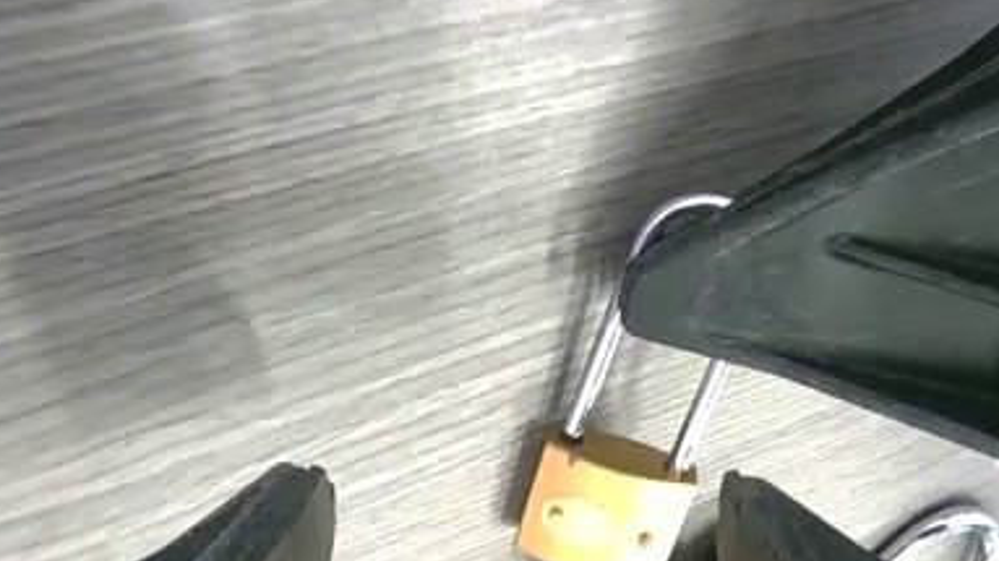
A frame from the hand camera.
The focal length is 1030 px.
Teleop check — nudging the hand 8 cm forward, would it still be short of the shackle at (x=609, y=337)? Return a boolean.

False

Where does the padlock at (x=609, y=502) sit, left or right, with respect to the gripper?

Right.

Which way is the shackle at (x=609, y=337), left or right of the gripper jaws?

Right.

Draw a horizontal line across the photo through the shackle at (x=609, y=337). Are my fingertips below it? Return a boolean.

True.

